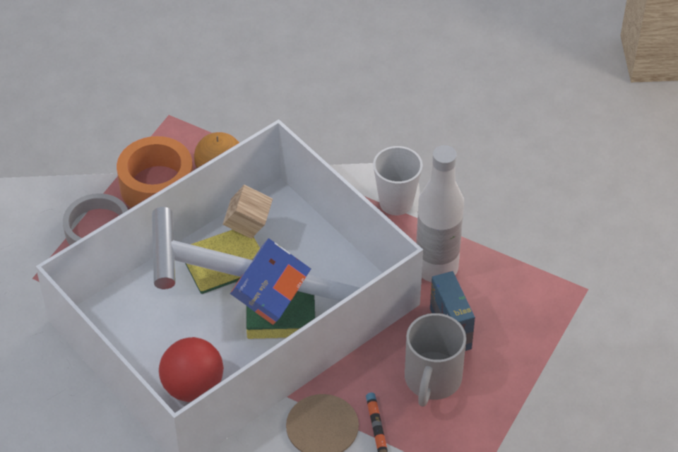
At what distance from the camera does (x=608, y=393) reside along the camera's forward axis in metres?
3.10

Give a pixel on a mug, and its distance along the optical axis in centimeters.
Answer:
(434,357), 218.6 centimeters

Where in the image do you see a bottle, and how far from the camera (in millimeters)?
(441, 216), 2160 millimeters

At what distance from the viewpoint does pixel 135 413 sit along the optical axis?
6.960 ft

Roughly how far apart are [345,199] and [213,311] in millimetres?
233

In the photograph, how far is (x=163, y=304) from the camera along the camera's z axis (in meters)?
2.24

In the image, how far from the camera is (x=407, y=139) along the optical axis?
3.50 meters

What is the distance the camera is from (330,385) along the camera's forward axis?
2.16 m

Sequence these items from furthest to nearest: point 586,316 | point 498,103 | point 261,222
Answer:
point 498,103 → point 586,316 → point 261,222

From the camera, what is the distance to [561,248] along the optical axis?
130.66 inches

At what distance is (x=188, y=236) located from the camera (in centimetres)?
231.6

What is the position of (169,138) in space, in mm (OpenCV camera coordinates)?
(-243, -125, 2372)

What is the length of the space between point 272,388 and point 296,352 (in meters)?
0.06

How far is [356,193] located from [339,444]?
33.9 cm

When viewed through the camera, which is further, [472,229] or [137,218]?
[472,229]

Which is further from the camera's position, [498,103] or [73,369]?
[498,103]

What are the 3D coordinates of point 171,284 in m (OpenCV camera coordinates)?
(-0.209, 0.074, 2.078)

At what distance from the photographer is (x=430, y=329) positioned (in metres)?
2.15

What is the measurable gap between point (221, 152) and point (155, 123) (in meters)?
1.23
